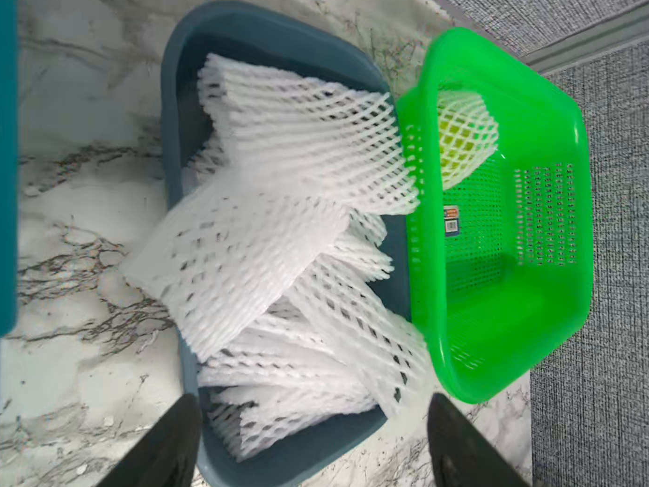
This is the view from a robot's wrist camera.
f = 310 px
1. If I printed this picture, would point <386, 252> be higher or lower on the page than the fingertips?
higher
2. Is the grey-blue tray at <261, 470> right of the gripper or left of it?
left
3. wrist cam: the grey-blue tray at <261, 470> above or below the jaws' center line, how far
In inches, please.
down: 3.6 inches
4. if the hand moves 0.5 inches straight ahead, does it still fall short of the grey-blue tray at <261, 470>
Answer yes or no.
yes
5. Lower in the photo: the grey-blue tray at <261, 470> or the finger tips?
the grey-blue tray at <261, 470>
